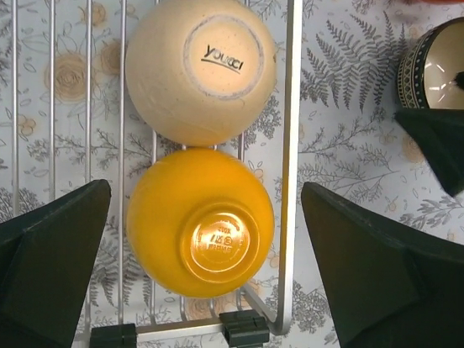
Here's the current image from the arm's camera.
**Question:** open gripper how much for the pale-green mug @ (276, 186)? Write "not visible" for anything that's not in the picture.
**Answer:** not visible

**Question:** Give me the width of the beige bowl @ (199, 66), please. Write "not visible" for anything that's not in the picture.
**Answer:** 0.097m

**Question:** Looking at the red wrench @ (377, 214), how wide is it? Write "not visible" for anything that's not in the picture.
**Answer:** not visible

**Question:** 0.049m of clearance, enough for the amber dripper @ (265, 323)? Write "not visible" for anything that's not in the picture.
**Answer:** not visible

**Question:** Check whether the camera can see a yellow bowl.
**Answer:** yep

